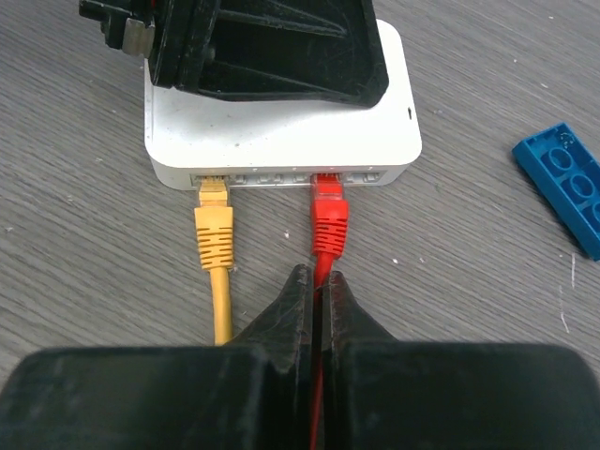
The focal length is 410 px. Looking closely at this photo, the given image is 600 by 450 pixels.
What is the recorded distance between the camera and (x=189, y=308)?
14.3cm

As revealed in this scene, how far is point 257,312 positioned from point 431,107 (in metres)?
0.14

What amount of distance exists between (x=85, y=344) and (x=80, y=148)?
0.246ft

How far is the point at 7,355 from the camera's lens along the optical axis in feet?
0.42

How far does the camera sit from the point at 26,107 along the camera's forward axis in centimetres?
16.5

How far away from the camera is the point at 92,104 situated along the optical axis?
0.559ft

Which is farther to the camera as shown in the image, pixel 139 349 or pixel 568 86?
pixel 568 86

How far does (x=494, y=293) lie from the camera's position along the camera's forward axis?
0.16 meters

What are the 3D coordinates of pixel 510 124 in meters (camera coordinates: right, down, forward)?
(0.111, -0.053, 0.207)

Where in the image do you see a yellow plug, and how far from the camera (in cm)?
(214,230), 14.5 cm

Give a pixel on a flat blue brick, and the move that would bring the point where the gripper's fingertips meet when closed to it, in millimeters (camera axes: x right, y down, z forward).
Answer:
[580, 191], offset (130, -36, 39)

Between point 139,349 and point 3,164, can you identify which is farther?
point 3,164

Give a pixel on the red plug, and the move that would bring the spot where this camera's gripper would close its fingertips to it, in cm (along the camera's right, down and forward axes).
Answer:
[328, 214], offset (0.4, -2.4, 0.3)

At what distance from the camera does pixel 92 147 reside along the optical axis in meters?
0.16

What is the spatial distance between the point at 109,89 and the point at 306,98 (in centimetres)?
8.8

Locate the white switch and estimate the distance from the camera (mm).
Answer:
(281, 141), 152 mm

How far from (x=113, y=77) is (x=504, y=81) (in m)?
0.20

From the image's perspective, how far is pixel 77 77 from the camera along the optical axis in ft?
0.57

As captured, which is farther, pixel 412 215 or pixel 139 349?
pixel 412 215

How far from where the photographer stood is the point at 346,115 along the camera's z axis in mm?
159

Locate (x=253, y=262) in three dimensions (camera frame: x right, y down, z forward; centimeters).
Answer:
(-1.7, 1.4, 15.4)
